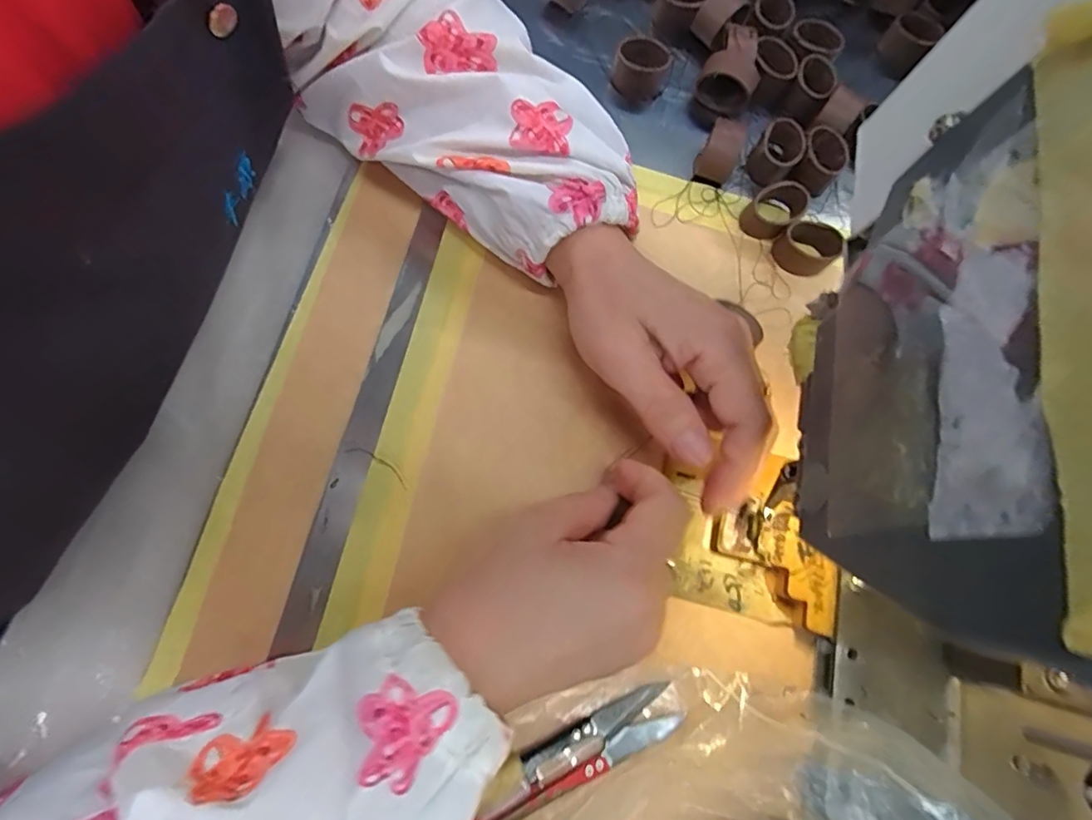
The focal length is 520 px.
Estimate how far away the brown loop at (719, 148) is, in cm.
28.5
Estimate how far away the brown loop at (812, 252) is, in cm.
28.3
